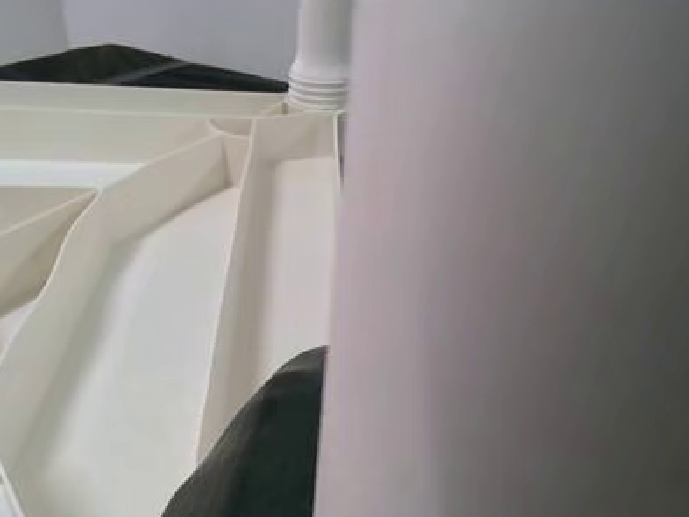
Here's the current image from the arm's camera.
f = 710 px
<question>What is the depth value of point (586, 407)?
Options: 49 millimetres | 101 millimetres</question>
<answer>49 millimetres</answer>
<question>Tell me the distance between point (433, 7) and point (498, 274).
Options: 40 millimetres | 19 millimetres</question>
<answer>19 millimetres</answer>
<question>What's the distance to point (525, 207) from the camera position?
Options: 48 millimetres | 26 millimetres | 89 millimetres | 165 millimetres</question>
<answer>48 millimetres</answer>
<question>What distance separates point (433, 7) from the camera?
Options: 7 millimetres | 13 millimetres | 50 millimetres | 26 millimetres</question>
<answer>50 millimetres</answer>
<question>What distance separates point (525, 207) from point (474, 58)?</question>
<answer>11 millimetres</answer>
